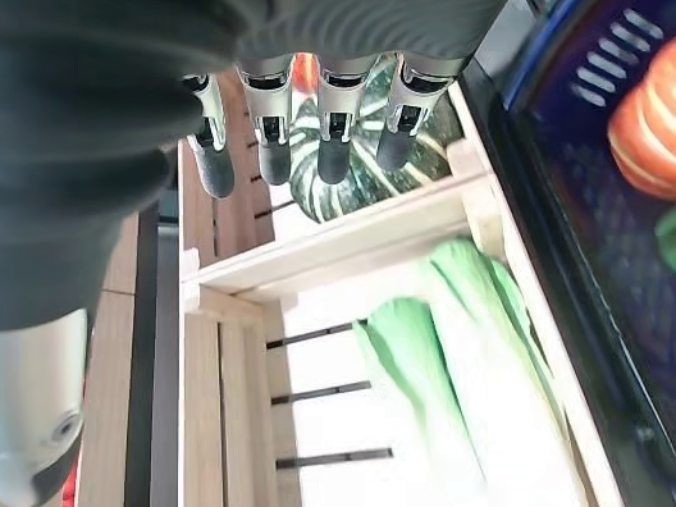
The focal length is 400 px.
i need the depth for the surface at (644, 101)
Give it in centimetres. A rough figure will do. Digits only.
36
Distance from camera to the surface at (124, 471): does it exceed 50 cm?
no
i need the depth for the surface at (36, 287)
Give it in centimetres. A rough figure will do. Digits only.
6
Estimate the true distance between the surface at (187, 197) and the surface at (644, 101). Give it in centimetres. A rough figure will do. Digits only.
45
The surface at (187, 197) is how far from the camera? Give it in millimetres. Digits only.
469
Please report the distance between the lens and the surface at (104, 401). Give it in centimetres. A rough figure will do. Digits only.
36
